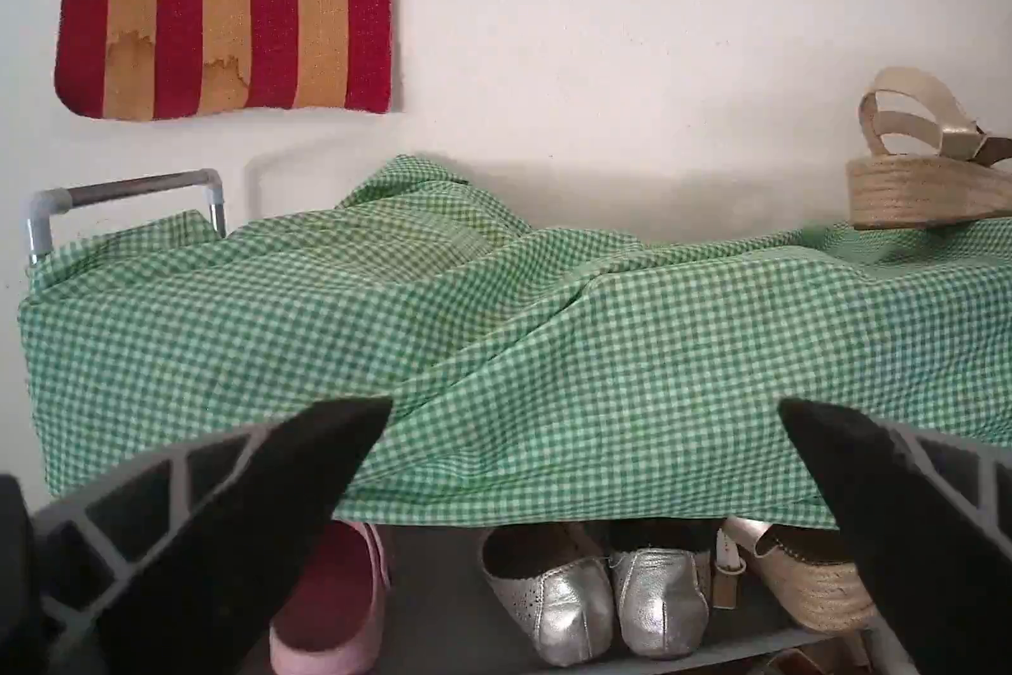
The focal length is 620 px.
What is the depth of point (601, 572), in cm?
41.3
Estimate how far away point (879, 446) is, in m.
0.09
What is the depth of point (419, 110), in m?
0.63
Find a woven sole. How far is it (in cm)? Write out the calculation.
Position in the image: (892, 190)
Edges: (956, 160), (957, 222)
Apparent span = √((957 − 956)² + (222 − 160)²) = 62 px
Physical span ≈ 4.7 cm
Depth = focal length × physical span / apparent span = 620 × 4.7 / 62 = 47.0 cm
